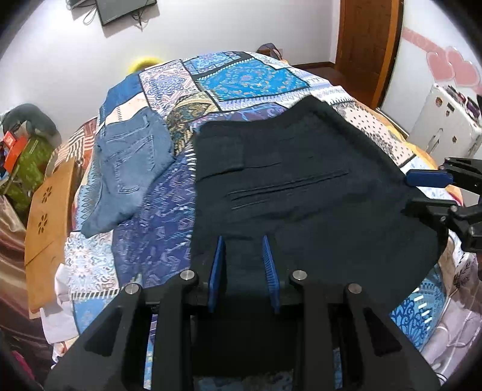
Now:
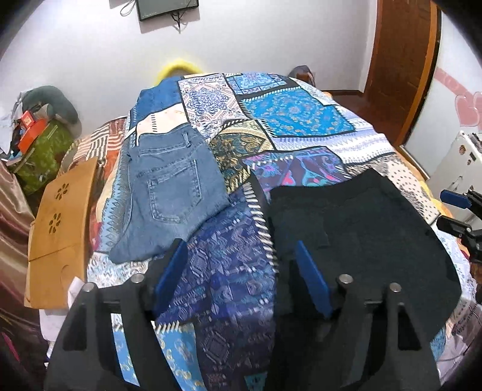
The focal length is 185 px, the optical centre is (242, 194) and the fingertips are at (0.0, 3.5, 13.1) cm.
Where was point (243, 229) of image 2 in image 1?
[179, 175]
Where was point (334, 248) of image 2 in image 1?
[252, 170]
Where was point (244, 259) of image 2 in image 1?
[178, 200]
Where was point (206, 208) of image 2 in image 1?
[155, 169]
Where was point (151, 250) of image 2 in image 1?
[114, 219]
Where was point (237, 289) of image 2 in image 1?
[169, 227]
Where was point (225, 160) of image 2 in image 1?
[175, 128]
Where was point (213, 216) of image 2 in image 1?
[160, 174]
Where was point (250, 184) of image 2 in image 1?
[192, 140]
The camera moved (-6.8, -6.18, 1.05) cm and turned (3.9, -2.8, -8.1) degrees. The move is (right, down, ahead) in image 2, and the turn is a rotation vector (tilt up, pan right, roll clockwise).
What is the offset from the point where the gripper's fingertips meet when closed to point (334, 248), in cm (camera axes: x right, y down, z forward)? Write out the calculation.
In image 1: (252, 170)
Lens distortion: too large to triangulate
Depth ≈ 17.3 cm
Right of the camera ≈ 9.7 cm
Down from the camera ≈ 5.7 cm
Offset = (right, down, depth) - fingertips = (9.7, 5.7, 17.3) - (0.0, 3.5, 13.1) = (9.7, 2.2, 4.2) cm
Between the fingers? no
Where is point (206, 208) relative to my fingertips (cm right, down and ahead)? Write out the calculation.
In image 1: (155, 169)
Lens distortion: too large to triangulate
Depth ≈ 28.1 cm
Right of the camera ≈ -5.6 cm
Down from the camera ≈ 2.2 cm
Offset = (right, down, depth) - fingertips = (-5.6, 2.2, 28.1) - (0.0, 3.5, 13.1) = (-5.6, -1.3, 15.0) cm
Between the fingers? no
